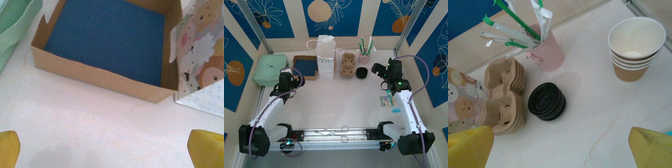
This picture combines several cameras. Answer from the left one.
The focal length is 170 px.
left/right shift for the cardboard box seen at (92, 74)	Left by 0.5 in
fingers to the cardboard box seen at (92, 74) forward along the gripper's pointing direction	5.5 in
